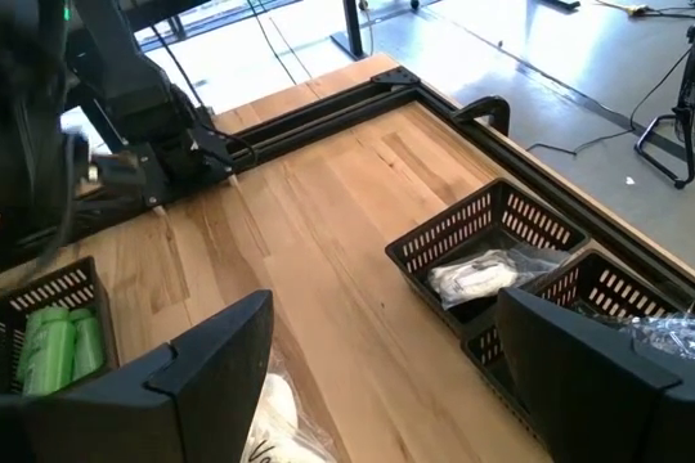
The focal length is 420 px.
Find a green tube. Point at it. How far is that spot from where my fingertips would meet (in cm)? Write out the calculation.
Where the fingertips would meet: at (393, 302), depth: about 10.9 cm
Green tube: at (49, 372), depth: about 36.8 cm
Ahead = object depth - fingertip depth = 36.8 - 10.9 = 25.9 cm
Right of the fingertips: about -28.2 cm
Down from the fingertips: about 10.7 cm
Total distance = sqrt(ahead^2 + right^2 + down^2) = sqrt(25.9^2 + (-28.2)^2 + 10.7^2) = 39.8 cm
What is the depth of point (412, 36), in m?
2.724
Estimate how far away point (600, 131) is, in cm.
181.3
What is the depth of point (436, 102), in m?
0.618
